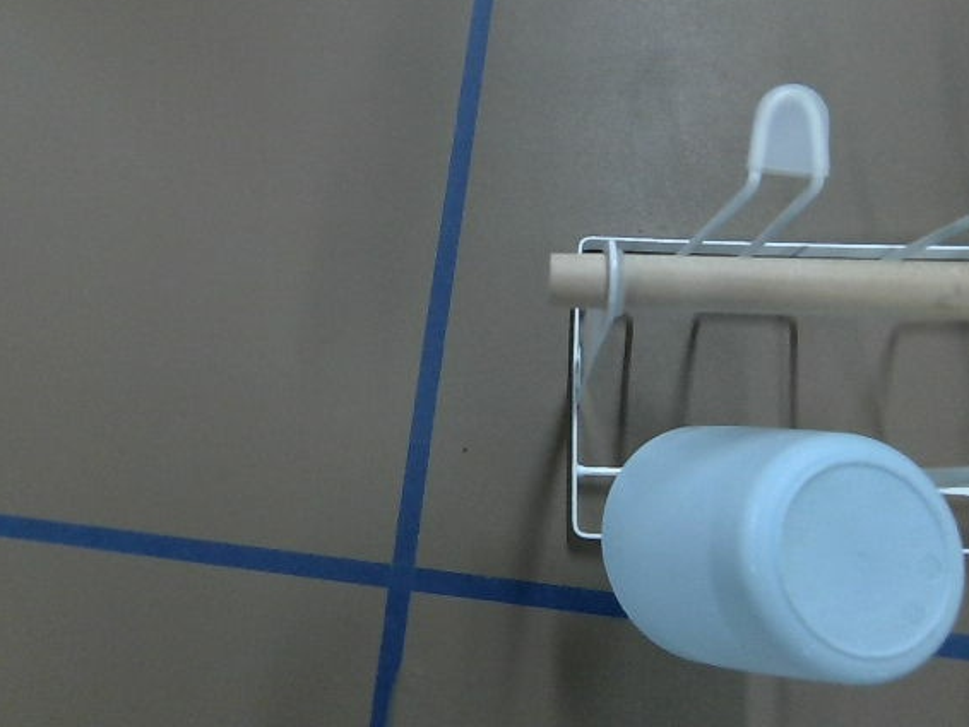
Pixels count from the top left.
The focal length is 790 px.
To tow the white cup toward the nearer side edge of the picture, do you pull it left?
No.
If the items were numbered upward starting from the bottom of the picture, which of the white cup or the pale wooden dowel gets the smaller number?
The white cup.
If the image is read out row by row starting from the top, is the pale wooden dowel reached before the white cup?
Yes.
